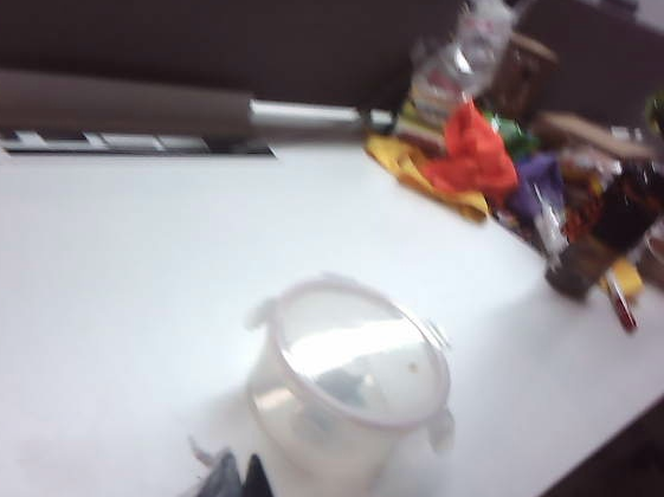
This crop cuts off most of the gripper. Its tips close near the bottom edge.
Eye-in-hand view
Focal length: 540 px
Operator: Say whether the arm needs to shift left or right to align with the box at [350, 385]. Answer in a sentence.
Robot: From the hand's current position, the box at [350, 385] is to the right.
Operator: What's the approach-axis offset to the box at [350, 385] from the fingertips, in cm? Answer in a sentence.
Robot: Counting only the direction the gripper points, the box at [350, 385] is ahead of the jaw tips by 25.5 centimeters.
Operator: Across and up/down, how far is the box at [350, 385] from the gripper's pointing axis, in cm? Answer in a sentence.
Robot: The in-plane displacement from the gripper axis to the box at [350, 385] amounts to 5.0 centimeters right and 20.8 centimeters down.
